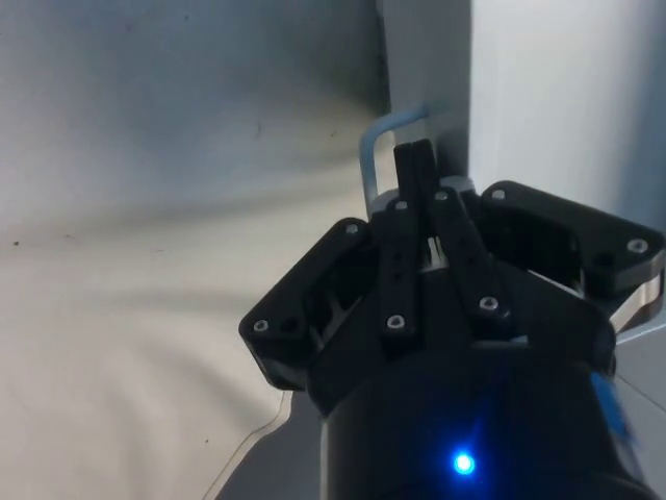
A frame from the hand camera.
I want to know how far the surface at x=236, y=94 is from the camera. Around 474 mm
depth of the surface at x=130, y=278 Around 506 mm
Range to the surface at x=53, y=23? Around 376 mm
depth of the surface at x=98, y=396 Around 553 mm
